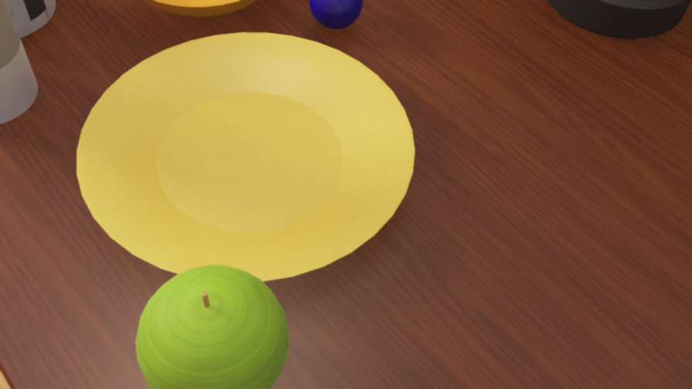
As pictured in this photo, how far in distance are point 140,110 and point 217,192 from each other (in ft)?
0.268

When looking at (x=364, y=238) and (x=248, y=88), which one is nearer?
(x=364, y=238)

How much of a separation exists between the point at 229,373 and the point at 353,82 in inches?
9.39

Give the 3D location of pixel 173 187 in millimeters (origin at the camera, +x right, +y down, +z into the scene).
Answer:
(-105, -4, 438)

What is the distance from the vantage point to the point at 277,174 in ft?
1.473

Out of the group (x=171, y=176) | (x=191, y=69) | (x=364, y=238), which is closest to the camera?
(x=364, y=238)

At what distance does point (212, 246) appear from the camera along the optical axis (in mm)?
405

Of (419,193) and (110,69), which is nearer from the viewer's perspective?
(419,193)

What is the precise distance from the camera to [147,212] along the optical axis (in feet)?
1.370

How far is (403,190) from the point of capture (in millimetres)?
426

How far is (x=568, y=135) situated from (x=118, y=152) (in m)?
0.294

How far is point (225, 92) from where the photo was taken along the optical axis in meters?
0.491

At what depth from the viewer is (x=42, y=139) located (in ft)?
1.517

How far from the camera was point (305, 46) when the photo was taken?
50.3 cm

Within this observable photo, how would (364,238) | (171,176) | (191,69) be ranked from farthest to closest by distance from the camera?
(191,69) > (171,176) > (364,238)

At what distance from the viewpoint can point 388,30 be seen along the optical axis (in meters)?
0.548

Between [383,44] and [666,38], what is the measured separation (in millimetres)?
222

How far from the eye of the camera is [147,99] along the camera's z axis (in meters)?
0.472

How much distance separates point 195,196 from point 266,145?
59 millimetres

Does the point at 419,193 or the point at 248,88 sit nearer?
the point at 419,193

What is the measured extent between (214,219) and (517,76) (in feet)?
0.810

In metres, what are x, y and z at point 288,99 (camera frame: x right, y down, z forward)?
(-0.039, -0.065, 0.491)

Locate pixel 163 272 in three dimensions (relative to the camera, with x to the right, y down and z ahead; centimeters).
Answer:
(-10.3, 4.4, 40.6)
